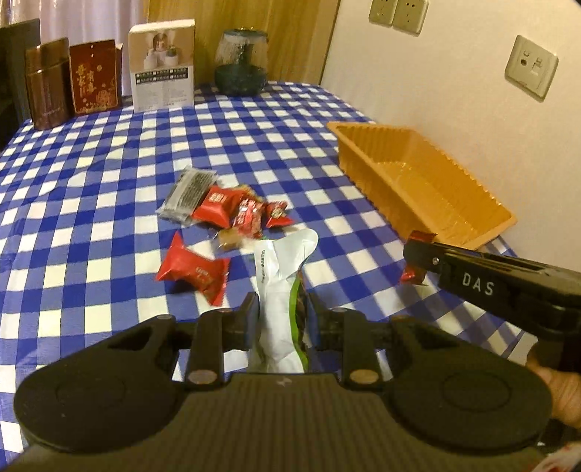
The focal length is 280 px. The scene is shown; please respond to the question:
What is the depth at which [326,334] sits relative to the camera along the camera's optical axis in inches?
3.73

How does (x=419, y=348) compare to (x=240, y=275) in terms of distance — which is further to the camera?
(x=240, y=275)

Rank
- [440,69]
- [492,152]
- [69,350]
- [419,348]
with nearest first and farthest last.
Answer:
[419,348] < [69,350] < [492,152] < [440,69]

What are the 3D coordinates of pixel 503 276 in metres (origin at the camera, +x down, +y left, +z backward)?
(0.017, -0.091, -0.091)

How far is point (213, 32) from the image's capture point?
0.522 metres

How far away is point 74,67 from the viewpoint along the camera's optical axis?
35.0 cm

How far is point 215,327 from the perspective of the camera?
3.36 inches

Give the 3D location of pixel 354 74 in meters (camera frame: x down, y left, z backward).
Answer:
(-0.428, -0.174, -0.634)

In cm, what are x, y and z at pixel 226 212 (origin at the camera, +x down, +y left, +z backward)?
(-2.5, 6.8, -29.1)

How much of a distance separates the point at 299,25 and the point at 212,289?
72.4cm

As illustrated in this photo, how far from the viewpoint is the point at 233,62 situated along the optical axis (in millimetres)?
516

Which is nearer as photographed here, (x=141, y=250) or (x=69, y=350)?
(x=69, y=350)

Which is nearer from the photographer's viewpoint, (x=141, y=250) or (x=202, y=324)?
(x=202, y=324)

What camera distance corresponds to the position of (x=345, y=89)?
682mm

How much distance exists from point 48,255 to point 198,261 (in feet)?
0.621

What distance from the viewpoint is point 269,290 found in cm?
14.2

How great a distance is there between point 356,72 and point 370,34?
0.380 feet

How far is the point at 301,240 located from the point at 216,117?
42.8cm

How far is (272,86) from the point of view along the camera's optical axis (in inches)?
26.66

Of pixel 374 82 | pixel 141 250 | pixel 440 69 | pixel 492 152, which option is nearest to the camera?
pixel 141 250

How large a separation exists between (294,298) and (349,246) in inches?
7.25

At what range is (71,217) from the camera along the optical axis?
26.2 centimetres

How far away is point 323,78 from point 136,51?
0.556m
